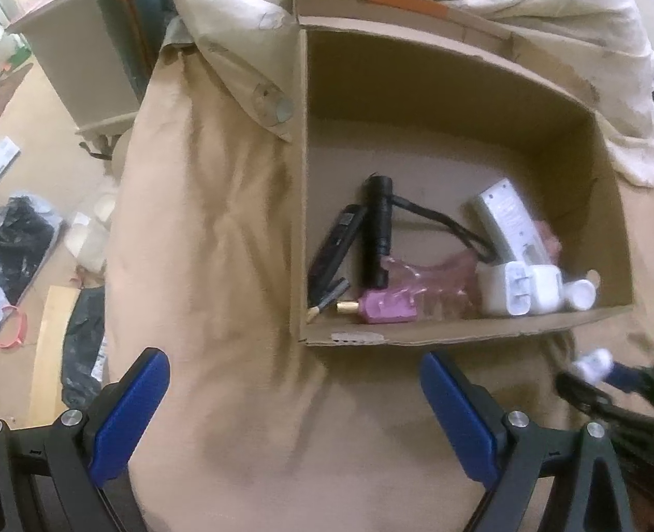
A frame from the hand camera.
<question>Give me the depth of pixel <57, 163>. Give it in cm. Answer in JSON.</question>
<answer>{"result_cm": 79.7}</answer>
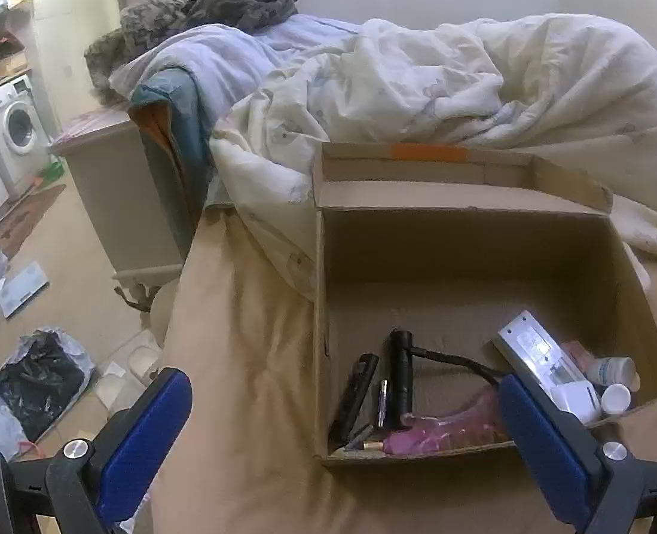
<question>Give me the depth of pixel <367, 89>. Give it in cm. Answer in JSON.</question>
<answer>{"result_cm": 45.7}</answer>
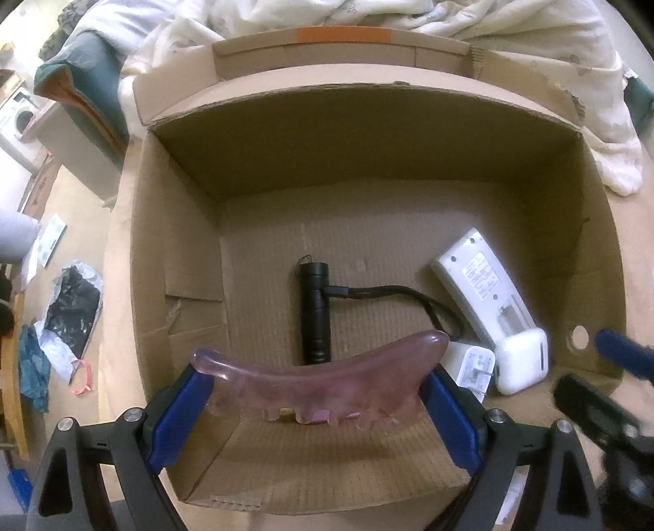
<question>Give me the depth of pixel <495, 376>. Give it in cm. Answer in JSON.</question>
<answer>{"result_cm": 15.1}</answer>
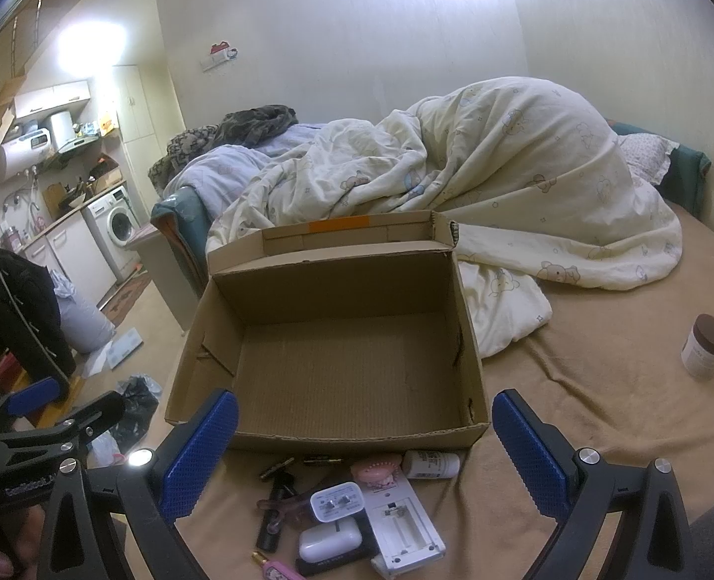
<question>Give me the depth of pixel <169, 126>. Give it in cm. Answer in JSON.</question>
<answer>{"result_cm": 280.1}</answer>
